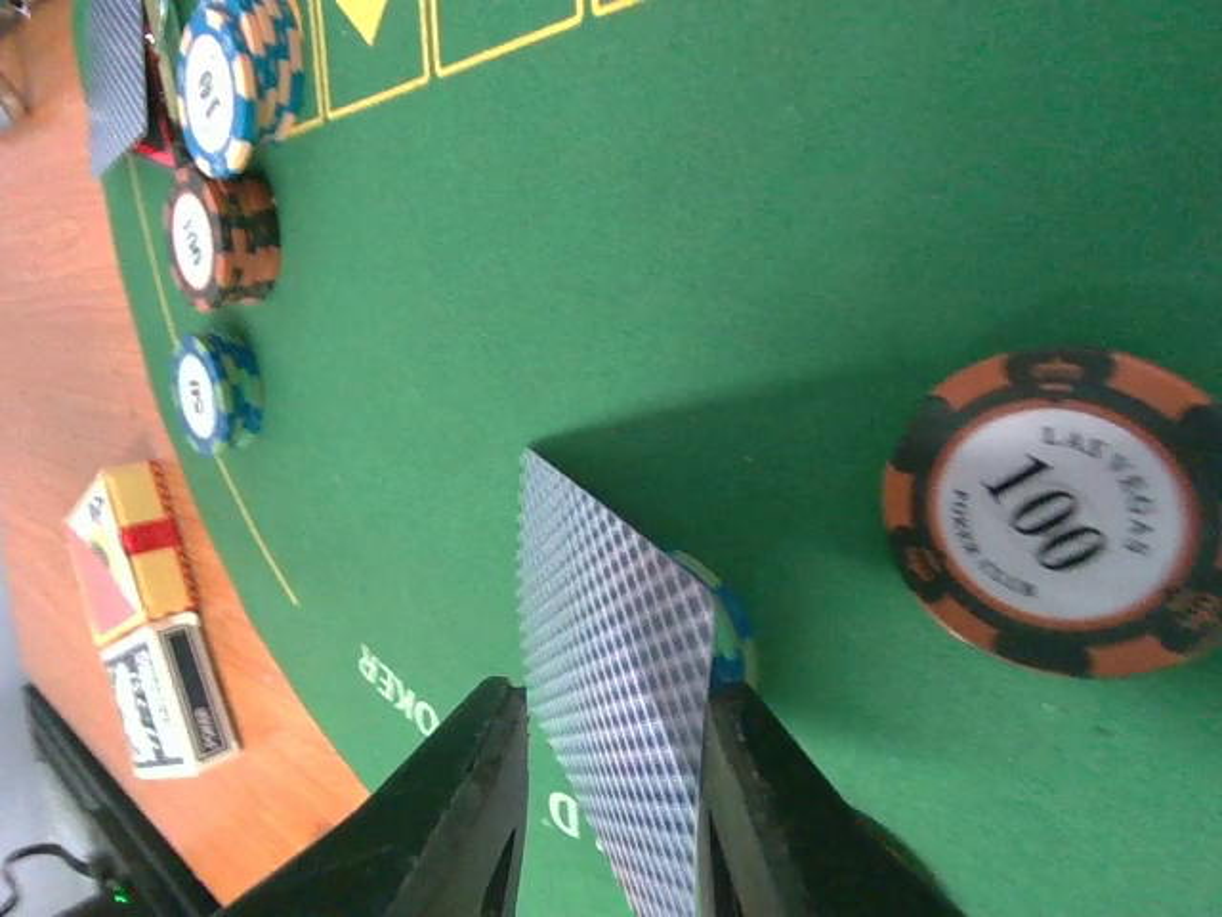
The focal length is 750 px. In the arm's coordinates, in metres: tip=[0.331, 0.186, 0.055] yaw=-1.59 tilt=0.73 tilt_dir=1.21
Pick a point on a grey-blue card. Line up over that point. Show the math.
Grey-blue card: at (611, 631)
Going straight down, the gripper lands at: (687, 678)
Gap right in the picture ≈ -0.023 m
Gap up in the picture ≈ -0.003 m
Picture right, in the arm's axes = (cos(yaw), sin(yaw)) = (cos(-1.59), sin(-1.59)) = (-0.019, -1.000)
Picture up, in the arm's axes = (-sin(yaw), cos(yaw)) = (1.000, -0.019)
Move = gap right * picture right + gap up * picture up = -0.023 * (-0.019, -1.000) + (-0.003) * (1.000, -0.019) = (-0.003, 0.023) m
Target = tip + move = (0.331, 0.186) + (-0.003, 0.023) = (0.328, 0.209) m
Distance to move = sqrt((-0.003)^2 + 0.023^2) = 0.023 m
Lined up to begin with (within 0.02 m)? 0.023 >= 0.02, so no
